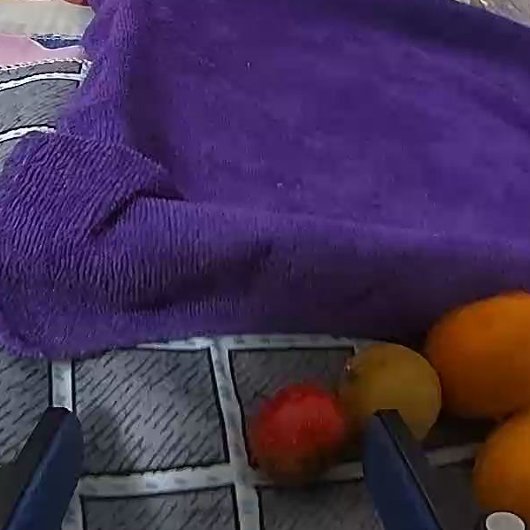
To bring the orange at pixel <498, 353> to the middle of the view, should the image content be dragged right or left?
left
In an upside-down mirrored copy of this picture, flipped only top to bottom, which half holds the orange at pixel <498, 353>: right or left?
right
